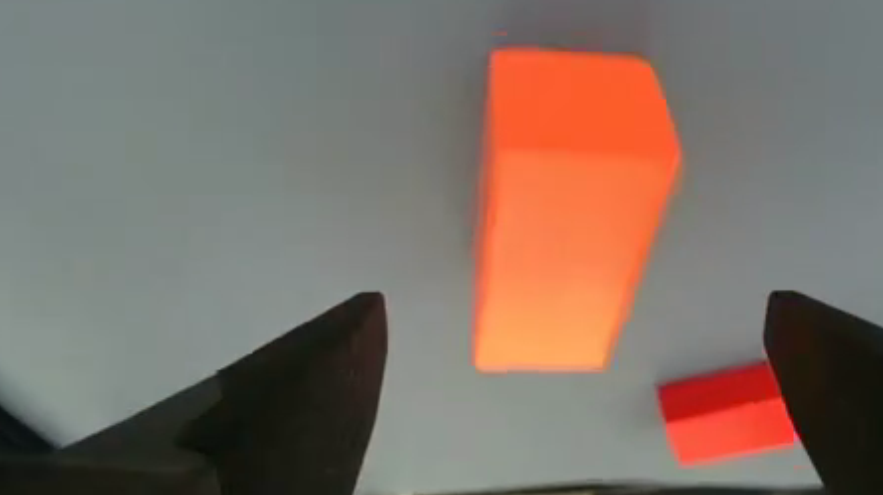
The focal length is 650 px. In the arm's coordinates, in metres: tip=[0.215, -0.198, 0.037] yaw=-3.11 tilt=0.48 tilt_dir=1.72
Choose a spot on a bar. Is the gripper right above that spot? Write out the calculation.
Bar: pixel (565, 213)
Going straight down, the gripper lands at: (565, 275)
Gap right in the image ≈ 0.000 m
Gap up in the image ≈ 0.016 m
Image right, in the arm's axes = (cos(yaw), sin(yaw)) = (cos(-3.11), sin(-3.11)) = (-1.000, -0.032)
Image up, in the arm's axes = (-sin(yaw), cos(yaw)) = (0.032, -1.000)
Move = gap right · image right + gap up · image up = 0.000 · (-1.000, -0.032) + 0.016 · (0.032, -1.000) = (0.001, -0.016) m
Target = tip + move = (0.215, -0.198) + (0.001, -0.016) = (0.216, -0.214) m
Length of the move = √(0.001² + (-0.016)²) = 0.016 m
Lined up (within 0.02 m)? 0.016 < 0.02, so yes
